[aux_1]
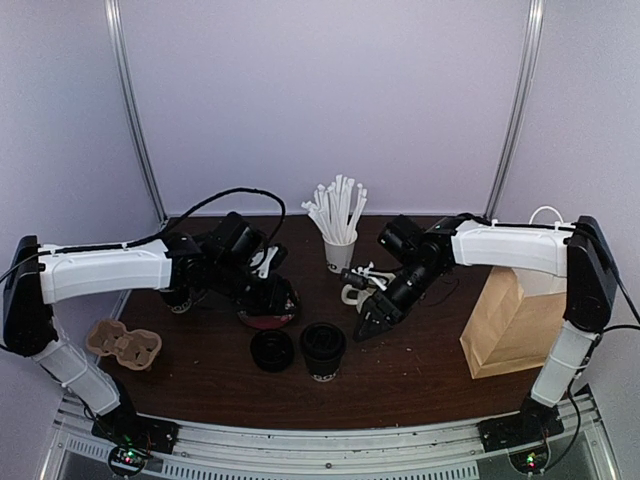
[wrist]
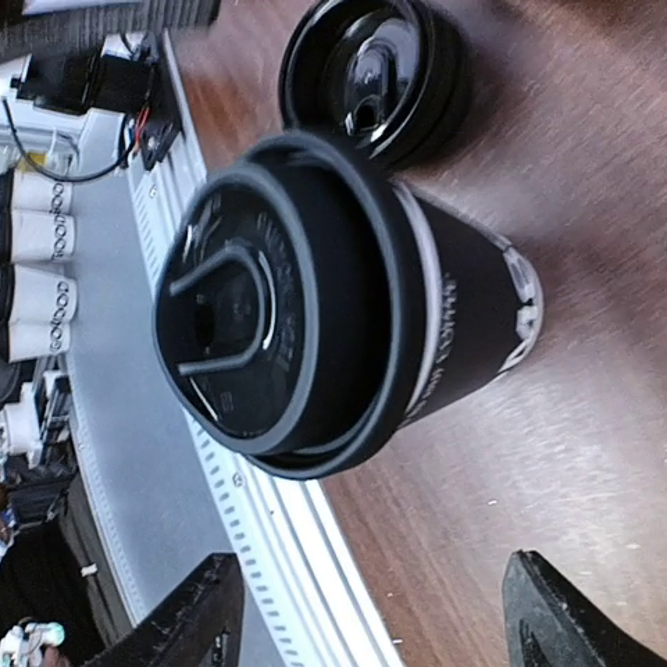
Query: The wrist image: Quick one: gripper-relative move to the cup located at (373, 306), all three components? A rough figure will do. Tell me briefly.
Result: 0 cm left, 5 cm up and 2 cm forward from the fingertips.
